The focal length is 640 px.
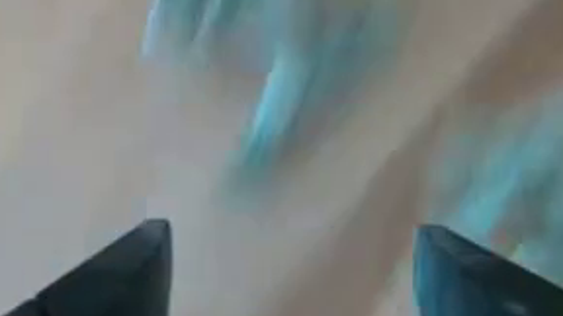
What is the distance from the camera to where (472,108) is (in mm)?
253

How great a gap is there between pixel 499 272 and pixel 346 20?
0.573ft

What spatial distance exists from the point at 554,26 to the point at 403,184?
0.272ft

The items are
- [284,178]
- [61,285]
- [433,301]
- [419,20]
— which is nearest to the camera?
[61,285]

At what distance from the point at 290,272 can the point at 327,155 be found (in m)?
0.058

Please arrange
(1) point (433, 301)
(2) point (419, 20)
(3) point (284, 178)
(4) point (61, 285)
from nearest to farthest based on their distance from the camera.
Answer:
(4) point (61, 285) → (1) point (433, 301) → (2) point (419, 20) → (3) point (284, 178)

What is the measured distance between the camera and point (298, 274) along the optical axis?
285mm

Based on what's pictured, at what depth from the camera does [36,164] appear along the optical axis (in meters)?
0.285

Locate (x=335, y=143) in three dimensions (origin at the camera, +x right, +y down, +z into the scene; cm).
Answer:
(2.2, -0.6, 26.5)

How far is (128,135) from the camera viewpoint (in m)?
0.275

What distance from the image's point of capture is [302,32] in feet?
0.827

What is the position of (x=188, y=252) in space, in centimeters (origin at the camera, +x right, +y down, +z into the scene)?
(-4.3, 4.3, 28.9)

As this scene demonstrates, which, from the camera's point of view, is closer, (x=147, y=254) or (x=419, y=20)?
(x=147, y=254)

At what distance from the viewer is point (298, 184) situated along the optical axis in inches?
10.71

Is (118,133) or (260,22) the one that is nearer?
(260,22)

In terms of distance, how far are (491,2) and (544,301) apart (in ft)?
0.605

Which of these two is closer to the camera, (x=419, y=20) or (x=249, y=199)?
(x=419, y=20)

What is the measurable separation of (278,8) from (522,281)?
18.4 cm

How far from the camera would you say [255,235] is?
11.09 inches

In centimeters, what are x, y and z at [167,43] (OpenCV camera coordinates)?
(-4.8, -4.7, 26.0)

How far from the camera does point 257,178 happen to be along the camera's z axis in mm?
273

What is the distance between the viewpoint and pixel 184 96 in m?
0.266

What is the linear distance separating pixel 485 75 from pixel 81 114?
17.0cm
